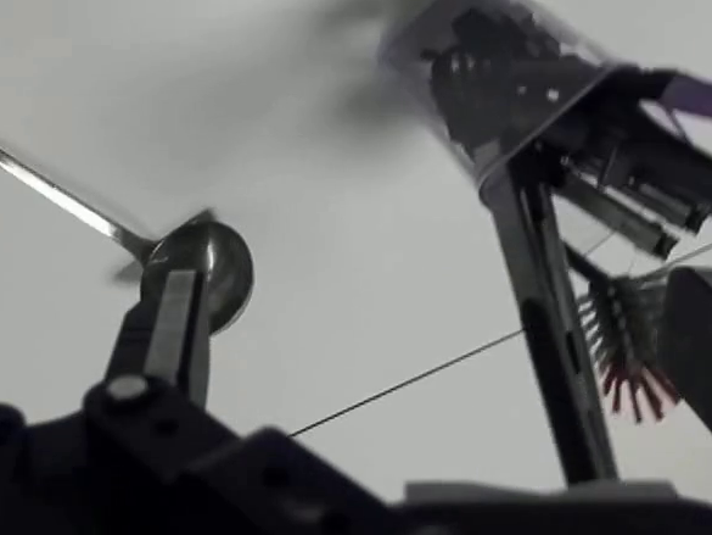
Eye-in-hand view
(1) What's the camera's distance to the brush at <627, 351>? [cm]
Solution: Approximately 46.1 centimeters.
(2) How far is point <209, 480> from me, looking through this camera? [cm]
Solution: Close to 9.0 centimeters.
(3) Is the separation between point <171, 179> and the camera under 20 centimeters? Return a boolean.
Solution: false
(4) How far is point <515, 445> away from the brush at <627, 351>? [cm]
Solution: roughly 49.9 centimeters
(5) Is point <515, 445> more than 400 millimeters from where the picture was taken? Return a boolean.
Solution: true
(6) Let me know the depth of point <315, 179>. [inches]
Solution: About 24.2 inches.
